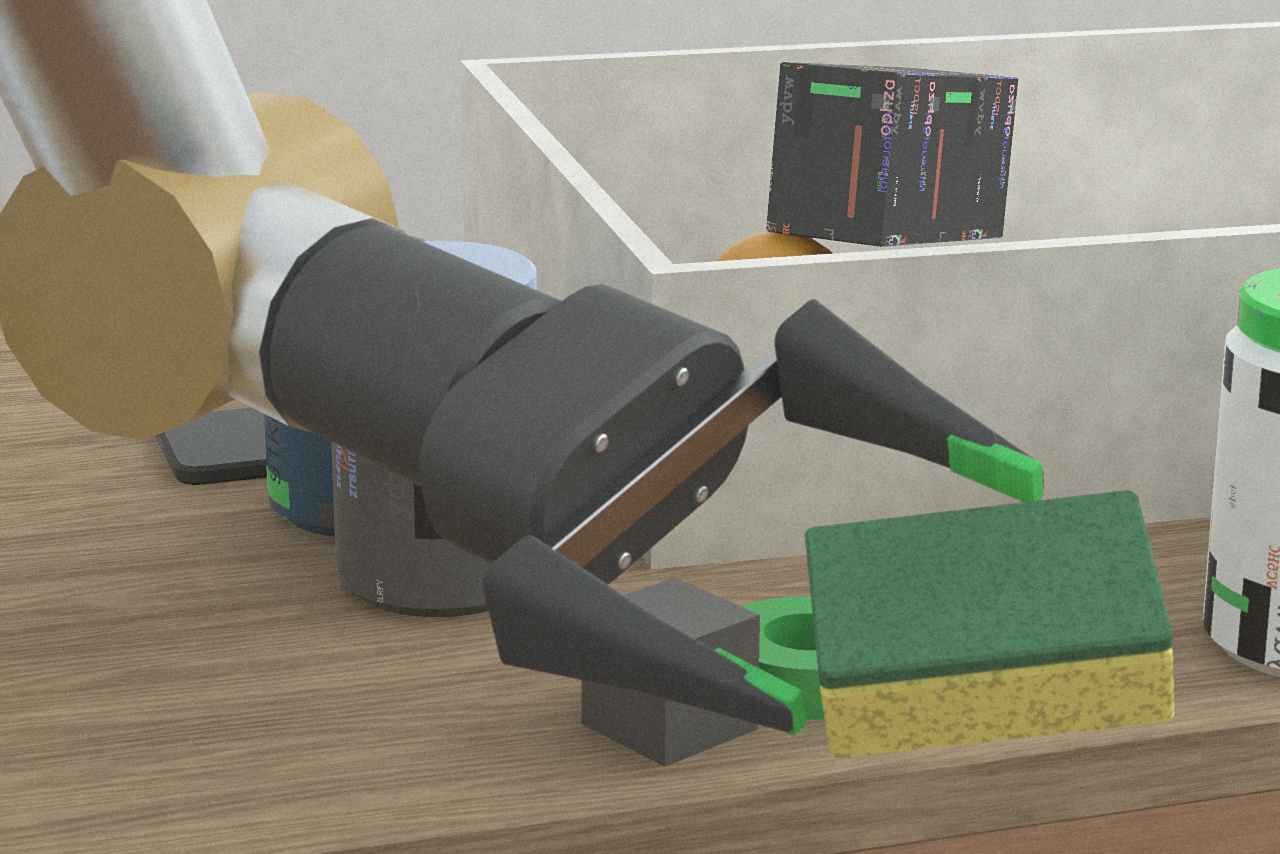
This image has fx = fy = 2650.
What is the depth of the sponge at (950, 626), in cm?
65.7
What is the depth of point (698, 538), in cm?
103.7
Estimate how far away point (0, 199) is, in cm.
387.4
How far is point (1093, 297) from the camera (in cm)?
104.4
